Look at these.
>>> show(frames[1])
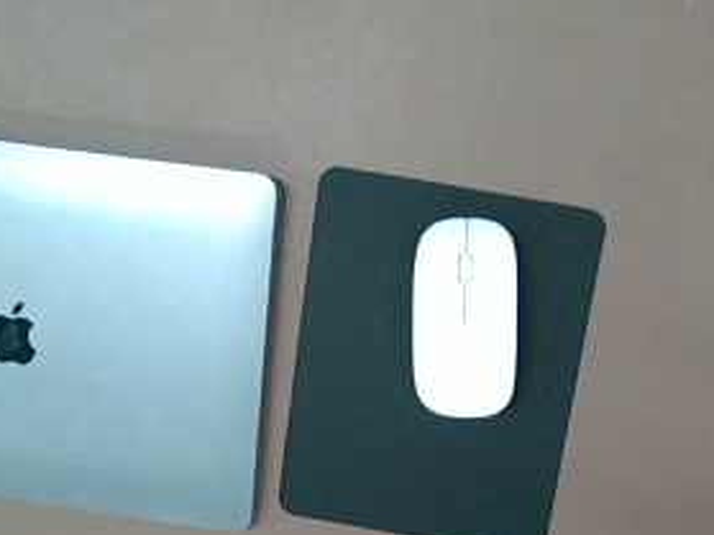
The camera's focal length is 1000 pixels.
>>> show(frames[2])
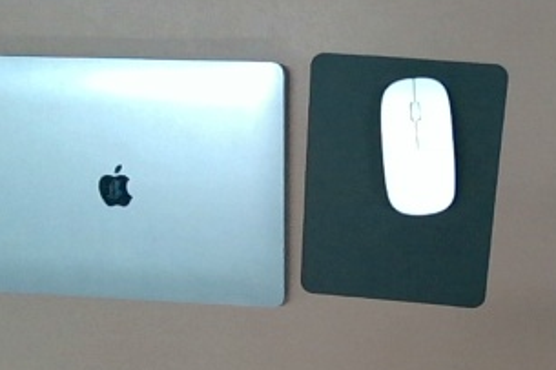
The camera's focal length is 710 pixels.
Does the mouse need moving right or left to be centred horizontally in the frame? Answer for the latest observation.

left

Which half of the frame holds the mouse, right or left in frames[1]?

right

